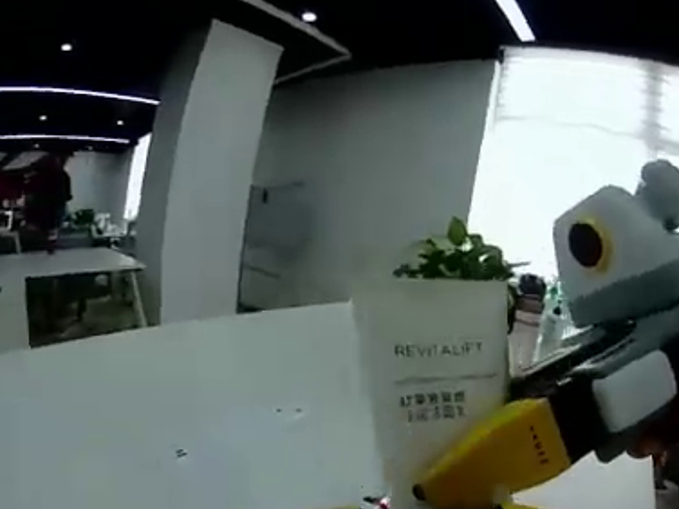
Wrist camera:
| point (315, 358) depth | 87 centimetres |
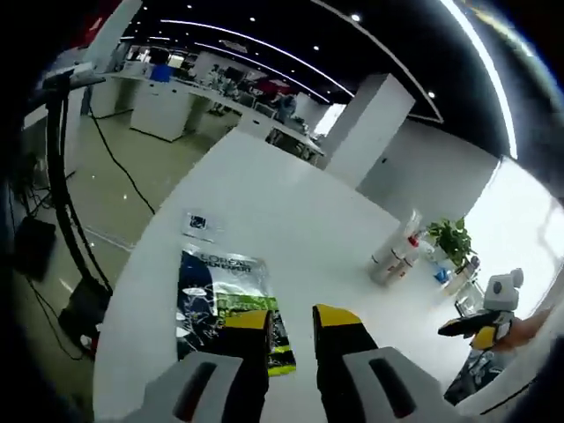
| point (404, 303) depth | 30 centimetres |
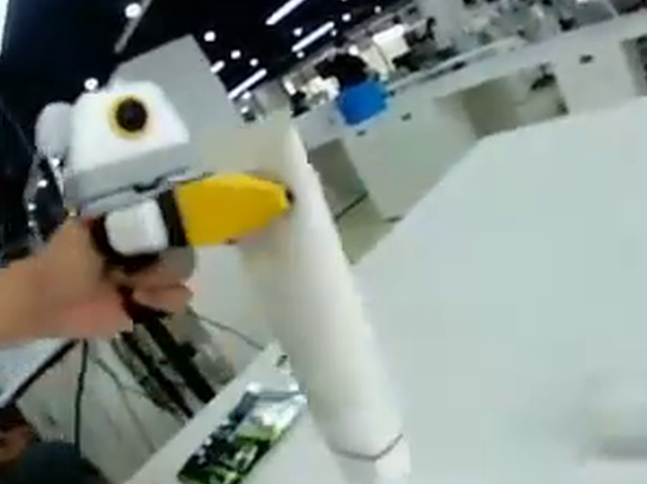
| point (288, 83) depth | 546 centimetres |
